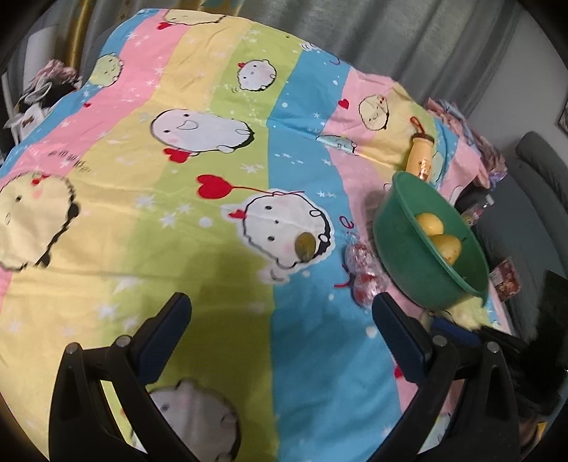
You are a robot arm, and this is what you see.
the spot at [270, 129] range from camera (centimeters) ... 37
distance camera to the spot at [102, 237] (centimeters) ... 13
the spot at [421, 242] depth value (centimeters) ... 18
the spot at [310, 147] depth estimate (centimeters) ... 38
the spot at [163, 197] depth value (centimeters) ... 19
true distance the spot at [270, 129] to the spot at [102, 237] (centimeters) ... 33
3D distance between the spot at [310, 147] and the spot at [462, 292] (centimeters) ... 34
